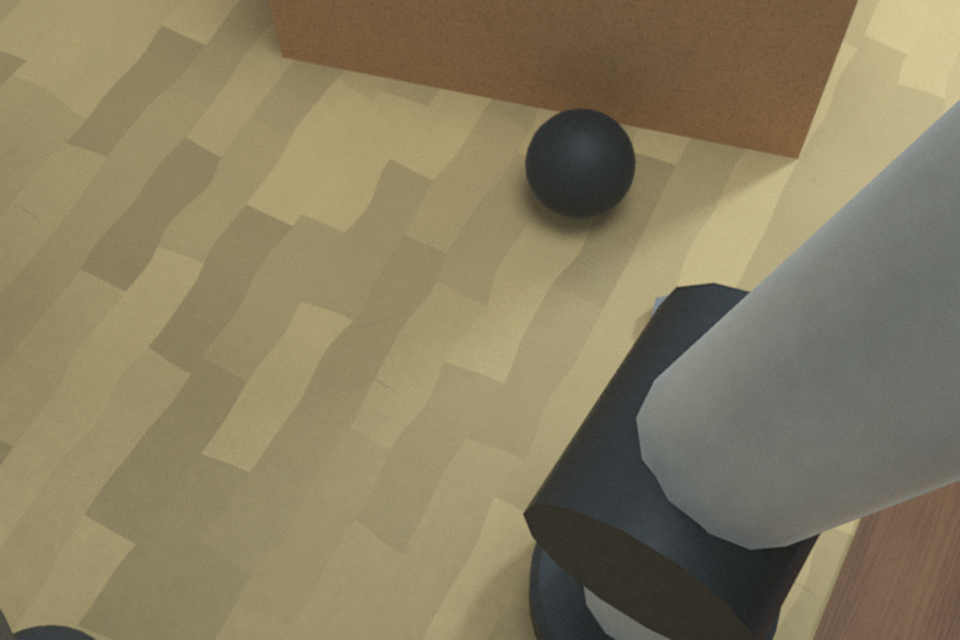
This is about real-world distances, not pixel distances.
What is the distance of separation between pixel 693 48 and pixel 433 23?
13.8 centimetres

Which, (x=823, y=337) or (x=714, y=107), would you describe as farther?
(x=714, y=107)

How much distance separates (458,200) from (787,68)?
0.184m

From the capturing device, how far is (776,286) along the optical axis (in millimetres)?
271

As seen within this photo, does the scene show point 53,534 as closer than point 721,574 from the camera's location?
No

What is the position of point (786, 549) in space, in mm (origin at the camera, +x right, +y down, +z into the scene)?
(91, 68, 355)

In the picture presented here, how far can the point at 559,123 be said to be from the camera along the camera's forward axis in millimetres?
603

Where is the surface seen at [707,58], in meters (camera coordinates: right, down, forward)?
(0.115, -0.132, 0.603)

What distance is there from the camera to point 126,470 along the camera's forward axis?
0.581 meters

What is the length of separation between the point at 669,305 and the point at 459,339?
0.227 m

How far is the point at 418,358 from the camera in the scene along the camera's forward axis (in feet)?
1.985

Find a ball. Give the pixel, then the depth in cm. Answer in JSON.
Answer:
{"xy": [580, 164], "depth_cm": 59.4}

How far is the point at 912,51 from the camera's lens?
0.688 m

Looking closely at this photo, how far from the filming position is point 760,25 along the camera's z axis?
1.880 feet

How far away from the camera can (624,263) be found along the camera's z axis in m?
0.628

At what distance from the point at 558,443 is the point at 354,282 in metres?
0.139

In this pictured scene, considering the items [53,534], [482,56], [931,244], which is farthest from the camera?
[482,56]

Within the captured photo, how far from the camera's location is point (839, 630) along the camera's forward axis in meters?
1.150
